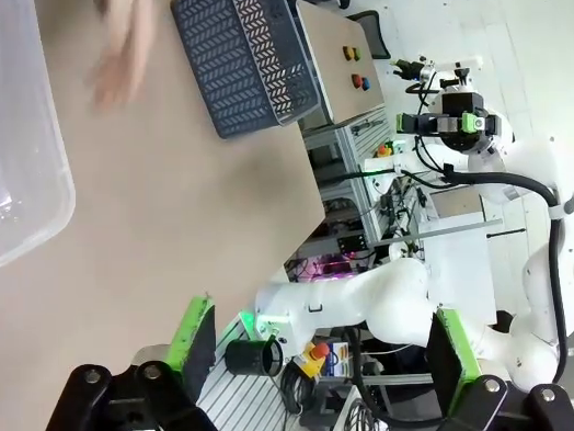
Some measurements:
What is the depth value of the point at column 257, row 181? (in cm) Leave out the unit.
79.4

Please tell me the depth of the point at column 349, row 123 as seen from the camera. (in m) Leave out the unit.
1.854

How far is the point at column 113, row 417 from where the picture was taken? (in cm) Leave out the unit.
9.0

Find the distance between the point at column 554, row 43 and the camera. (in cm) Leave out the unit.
242.5

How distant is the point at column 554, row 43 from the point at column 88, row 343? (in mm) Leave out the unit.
3438

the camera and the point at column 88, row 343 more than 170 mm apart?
yes

